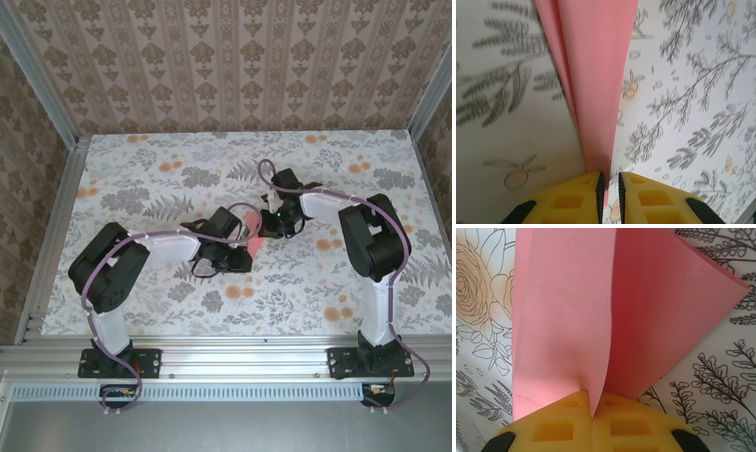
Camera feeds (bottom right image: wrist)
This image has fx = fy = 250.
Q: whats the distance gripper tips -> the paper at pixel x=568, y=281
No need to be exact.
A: approximately 5 centimetres
